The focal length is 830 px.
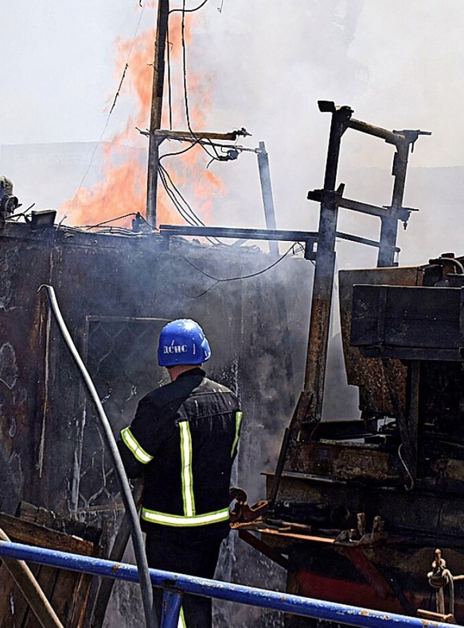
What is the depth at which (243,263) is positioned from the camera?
348 inches

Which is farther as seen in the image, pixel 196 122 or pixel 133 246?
pixel 196 122

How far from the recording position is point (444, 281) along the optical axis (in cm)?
601

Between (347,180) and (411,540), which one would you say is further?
(347,180)

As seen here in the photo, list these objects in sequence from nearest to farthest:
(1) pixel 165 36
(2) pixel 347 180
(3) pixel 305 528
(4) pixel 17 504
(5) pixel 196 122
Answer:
1. (4) pixel 17 504
2. (3) pixel 305 528
3. (1) pixel 165 36
4. (5) pixel 196 122
5. (2) pixel 347 180

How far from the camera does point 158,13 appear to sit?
1074 centimetres

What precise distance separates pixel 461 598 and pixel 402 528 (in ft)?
2.35

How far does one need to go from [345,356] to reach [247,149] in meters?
4.84

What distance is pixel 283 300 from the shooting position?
9.37 meters

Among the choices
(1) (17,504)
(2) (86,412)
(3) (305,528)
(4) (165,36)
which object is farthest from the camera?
(4) (165,36)

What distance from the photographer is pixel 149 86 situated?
43.1 feet

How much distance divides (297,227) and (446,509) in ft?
33.7

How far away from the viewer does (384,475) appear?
6262mm

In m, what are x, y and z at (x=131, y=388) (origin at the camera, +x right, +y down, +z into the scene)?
(-0.95, 0.70, 7.80)

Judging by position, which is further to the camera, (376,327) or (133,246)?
(133,246)

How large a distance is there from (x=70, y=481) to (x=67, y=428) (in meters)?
0.47

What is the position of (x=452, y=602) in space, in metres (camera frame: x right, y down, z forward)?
(1.24, 1.62, 4.64)

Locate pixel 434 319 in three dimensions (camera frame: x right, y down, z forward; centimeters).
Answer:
(137, 4, 561)

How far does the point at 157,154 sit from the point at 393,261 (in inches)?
144

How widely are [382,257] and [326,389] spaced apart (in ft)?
8.25

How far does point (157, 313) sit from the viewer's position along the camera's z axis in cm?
800

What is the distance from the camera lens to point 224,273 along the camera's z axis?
8653mm

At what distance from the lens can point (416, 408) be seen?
244 inches
